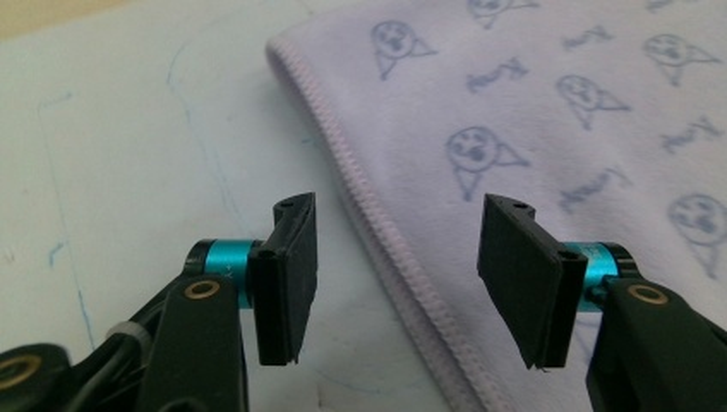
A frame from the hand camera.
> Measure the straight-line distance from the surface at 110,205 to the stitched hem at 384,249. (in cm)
roughly 9.9cm
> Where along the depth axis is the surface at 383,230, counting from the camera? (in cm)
12.5cm from the camera.
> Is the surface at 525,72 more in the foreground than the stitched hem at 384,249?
no
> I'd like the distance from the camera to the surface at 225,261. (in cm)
Depth: 7.6cm.
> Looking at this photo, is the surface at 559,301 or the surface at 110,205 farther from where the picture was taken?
The surface at 110,205 is further.
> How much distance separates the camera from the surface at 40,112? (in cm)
Approximately 15.0cm.
